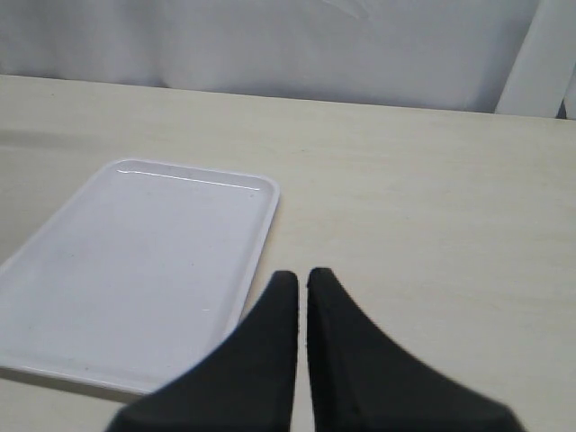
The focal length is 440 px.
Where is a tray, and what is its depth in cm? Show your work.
Location: (130, 283)
Opposite edges: (18, 251), (246, 294)
Size in pixels = sqrt((246 - 18)^2 + (294 - 251)^2) = 232 px
Physical size ≈ 20.2 cm
Depth = focal length * physical size / size in pixels = 440 * 20.2 / 232 = 38.3 cm
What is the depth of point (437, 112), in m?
0.653
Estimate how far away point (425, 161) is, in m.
0.538
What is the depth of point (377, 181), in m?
0.497
